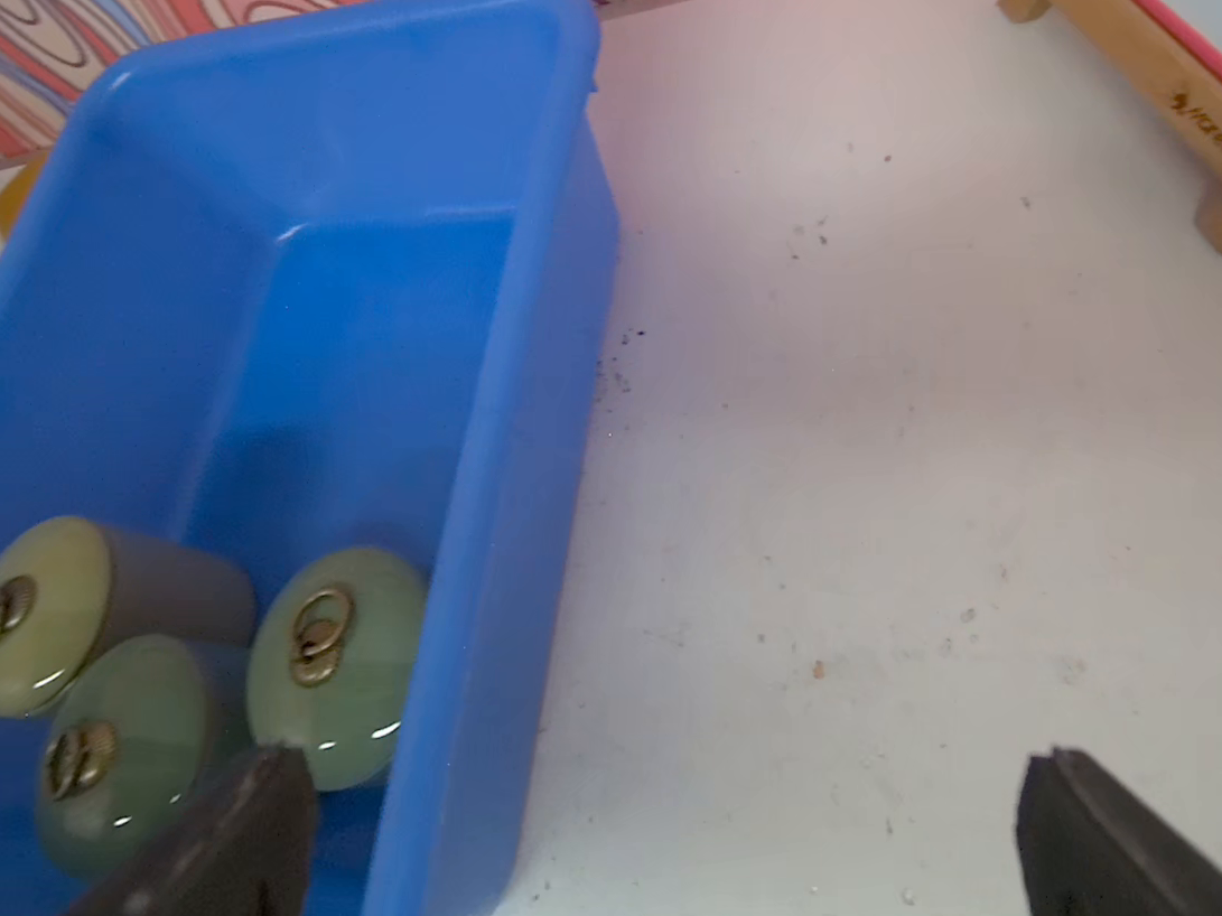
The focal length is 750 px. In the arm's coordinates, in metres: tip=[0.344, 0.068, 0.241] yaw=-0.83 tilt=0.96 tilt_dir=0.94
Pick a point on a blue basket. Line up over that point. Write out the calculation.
Blue basket: at (278, 355)
Going straight down, the gripper lands at: (842, 784)
Offset right in the picture ≈ -0.323 m
Offset up in the picture ≈ 0.216 m
Picture right, in the arm's axes = (cos(yaw), sin(yaw)) = (cos(-0.83), sin(-0.83)) = (0.675, -0.738)
Picture up, in the arm's axes = (-sin(yaw), cos(yaw)) = (0.738, 0.675)
Move = offset right × picture right + offset up × picture up = -0.323 × (0.675, -0.738) + 0.216 × (0.738, 0.675) = (-0.059, 0.384) m
Target = tip + move = (0.344, 0.068) + (-0.059, 0.384) = (0.285, 0.452) m
Length of the move = √((-0.059)² + 0.384²) = 0.389 m
Already lined up (within 0.02 m)? 0.389 ≥ 0.02, so no
